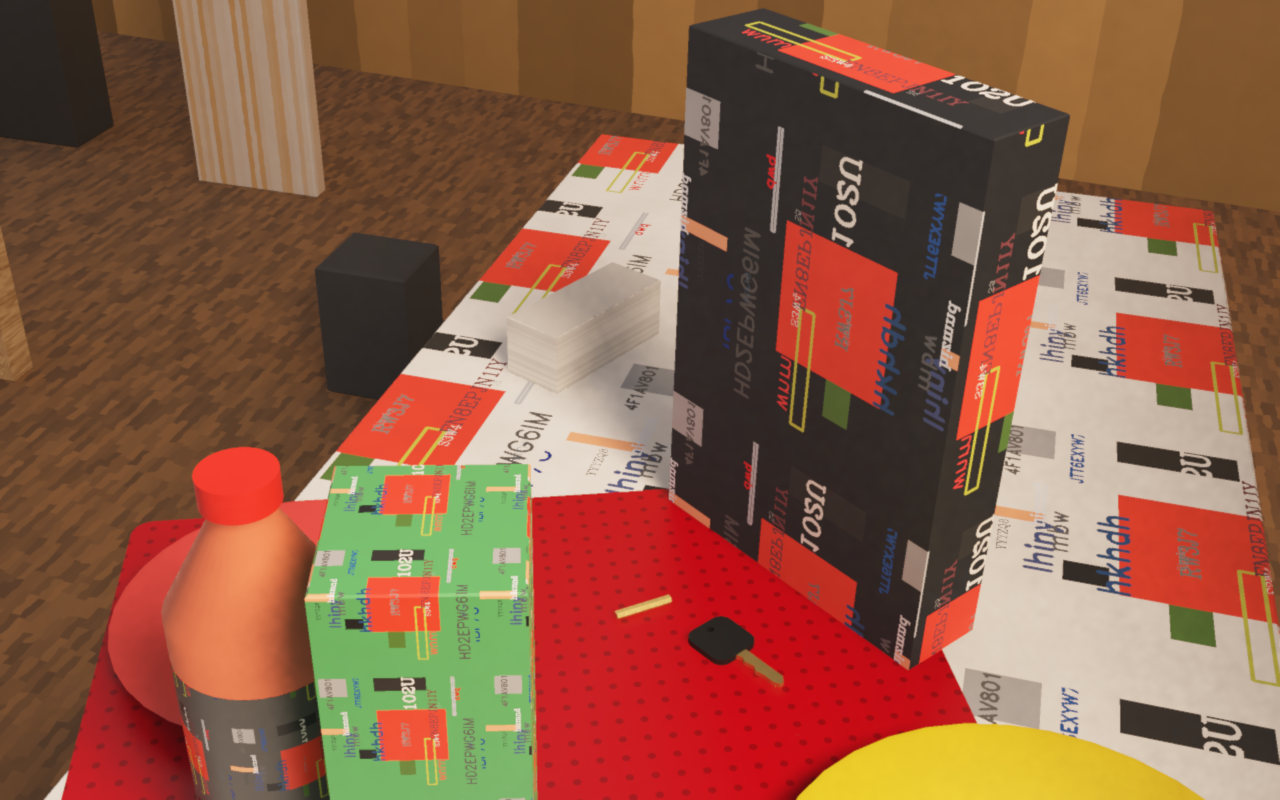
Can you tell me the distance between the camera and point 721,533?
0.80 m

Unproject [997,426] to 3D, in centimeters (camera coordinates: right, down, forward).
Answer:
(16.6, 1.2, 66.2)

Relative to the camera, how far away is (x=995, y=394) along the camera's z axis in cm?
64.8

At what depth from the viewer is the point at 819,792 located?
2.020 feet

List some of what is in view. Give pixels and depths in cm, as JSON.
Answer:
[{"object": "bottle", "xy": [246, 639], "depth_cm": 50.9}, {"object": "key", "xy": [730, 647], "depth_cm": 71.6}]

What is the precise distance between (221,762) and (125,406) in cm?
167.9

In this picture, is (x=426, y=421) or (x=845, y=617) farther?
(x=426, y=421)

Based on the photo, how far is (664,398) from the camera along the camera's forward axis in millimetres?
926

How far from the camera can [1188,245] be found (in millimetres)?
1144

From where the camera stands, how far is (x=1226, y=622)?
748 mm

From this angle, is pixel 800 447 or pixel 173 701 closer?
pixel 173 701

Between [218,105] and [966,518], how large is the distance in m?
2.32

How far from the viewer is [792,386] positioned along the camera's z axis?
708 mm

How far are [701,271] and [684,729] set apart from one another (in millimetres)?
230

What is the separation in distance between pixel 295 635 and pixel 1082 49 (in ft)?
8.51

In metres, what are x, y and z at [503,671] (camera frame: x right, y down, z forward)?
(-0.045, 0.089, 0.469)

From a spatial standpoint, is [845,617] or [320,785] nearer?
[320,785]

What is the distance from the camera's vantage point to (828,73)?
62.6 centimetres
